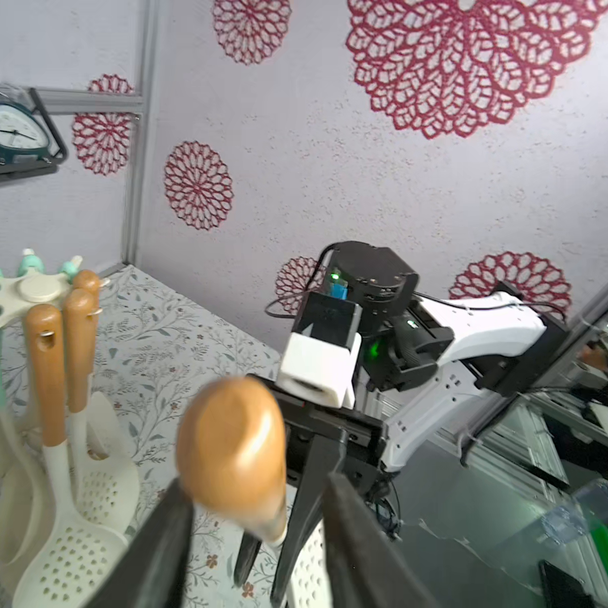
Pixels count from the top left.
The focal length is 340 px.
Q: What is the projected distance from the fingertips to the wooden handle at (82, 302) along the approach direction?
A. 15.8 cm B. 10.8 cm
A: A.
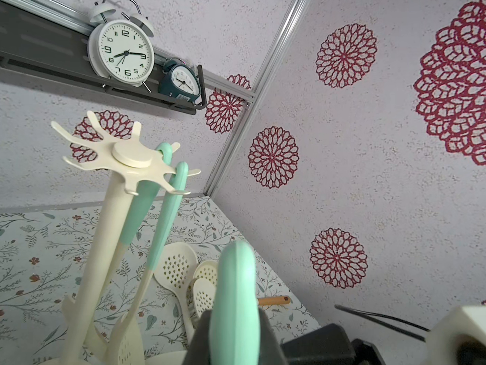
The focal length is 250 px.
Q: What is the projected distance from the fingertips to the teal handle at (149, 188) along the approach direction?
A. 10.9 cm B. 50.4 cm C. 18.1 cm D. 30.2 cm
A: A.
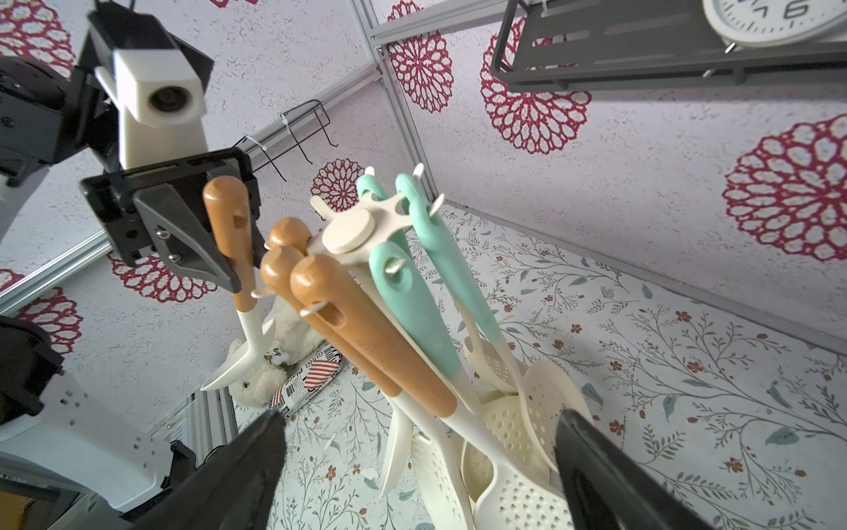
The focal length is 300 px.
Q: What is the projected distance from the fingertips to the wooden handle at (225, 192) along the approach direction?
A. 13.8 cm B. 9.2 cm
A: B.
